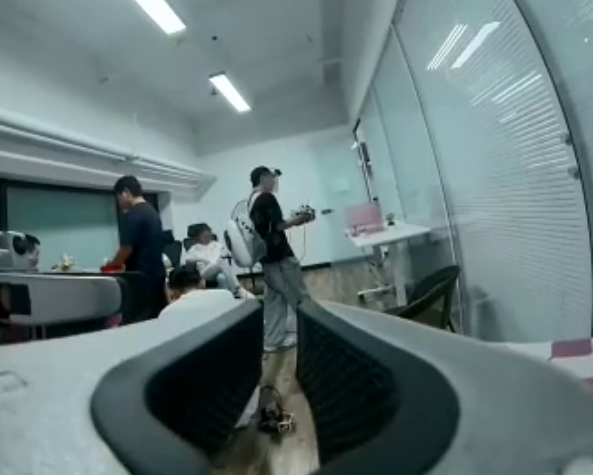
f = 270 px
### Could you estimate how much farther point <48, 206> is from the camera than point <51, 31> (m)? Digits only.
0.81

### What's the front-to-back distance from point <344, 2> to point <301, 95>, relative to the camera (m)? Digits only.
2.11

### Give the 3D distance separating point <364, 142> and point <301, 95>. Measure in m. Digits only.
1.53

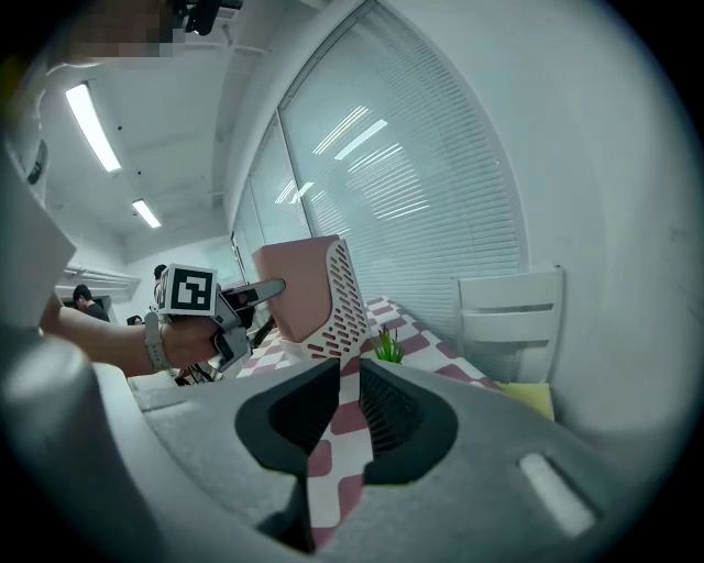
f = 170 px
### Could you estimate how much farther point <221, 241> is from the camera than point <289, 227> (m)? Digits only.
2.45

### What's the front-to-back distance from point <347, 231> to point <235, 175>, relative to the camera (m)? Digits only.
1.19

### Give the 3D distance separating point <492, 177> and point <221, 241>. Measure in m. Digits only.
5.25

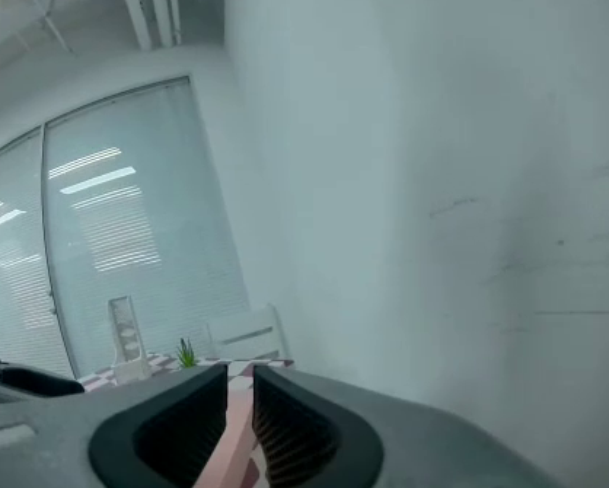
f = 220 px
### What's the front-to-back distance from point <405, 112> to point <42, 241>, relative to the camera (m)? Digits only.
0.30

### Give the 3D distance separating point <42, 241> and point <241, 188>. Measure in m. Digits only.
1.22

